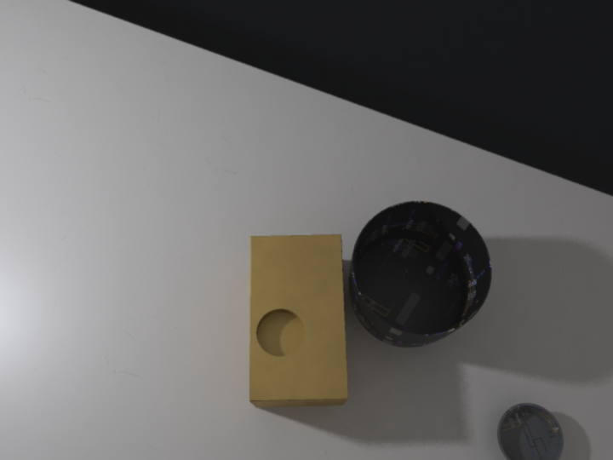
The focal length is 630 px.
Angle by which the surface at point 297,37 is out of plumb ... 0 deg
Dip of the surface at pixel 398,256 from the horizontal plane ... 0 deg
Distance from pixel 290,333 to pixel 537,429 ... 9 inches
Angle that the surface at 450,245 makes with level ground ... 86 deg
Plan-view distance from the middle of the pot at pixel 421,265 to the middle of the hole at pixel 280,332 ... 5 inches
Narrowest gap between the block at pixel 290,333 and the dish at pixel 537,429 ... 5 inches
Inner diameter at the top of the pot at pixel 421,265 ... 4 inches
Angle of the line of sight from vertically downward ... 19 deg
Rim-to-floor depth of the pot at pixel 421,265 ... 3 inches
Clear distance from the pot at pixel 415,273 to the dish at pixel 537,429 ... 3 inches
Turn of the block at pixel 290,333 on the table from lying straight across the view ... 89 deg
